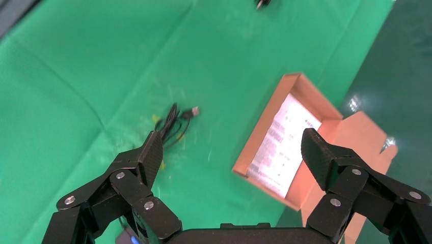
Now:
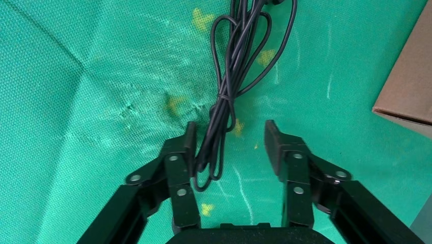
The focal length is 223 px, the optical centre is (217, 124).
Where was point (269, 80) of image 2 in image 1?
[180, 147]
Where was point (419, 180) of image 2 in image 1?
[264, 217]
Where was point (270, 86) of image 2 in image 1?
[180, 150]
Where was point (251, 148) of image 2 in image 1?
[167, 177]
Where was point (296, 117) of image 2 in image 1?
[192, 166]
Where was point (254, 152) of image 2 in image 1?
[169, 179]
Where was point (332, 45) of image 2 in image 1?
[211, 136]
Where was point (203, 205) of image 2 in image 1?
hidden
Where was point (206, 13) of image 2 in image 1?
[157, 116]
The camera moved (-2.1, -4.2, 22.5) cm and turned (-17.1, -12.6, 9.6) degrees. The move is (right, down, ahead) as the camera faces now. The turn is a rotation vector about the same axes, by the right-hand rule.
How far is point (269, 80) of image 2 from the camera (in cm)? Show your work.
Same point in image 1: (180, 147)
Lens distortion: small
Corrected for the turn = (180, 147) rotated by (17.1, 12.6, -9.6) degrees = (228, 82)
Disparity in x = 228 - 269 = -41 px
Pixels from centre = 228 - 217 = 11 px
Depth = (focal length * move right - pixels from centre * move ahead) / disparity = (223 * (-2.1) - 11 * 22.5) / (-41) = (-468.3 - 247.5) / (-41) = -715.8 / (-41) = 17.5 cm
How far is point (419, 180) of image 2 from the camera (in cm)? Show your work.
Same point in image 1: (264, 217)
Lens distortion: small
Corrected for the turn = (264, 217) rotated by (17.1, 12.6, -9.6) degrees = (323, 137)
Disparity in x = 323 - 419 = -96 px
Pixels from centre = 323 - 217 = 106 px
Depth = (focal length * move right - pixels from centre * move ahead) / disparity = (223 * (-2.1) - 106 * 22.5) / (-96) = (-468.3 - 2385) / (-96) = -2853.3 / (-96) = 29.7 cm
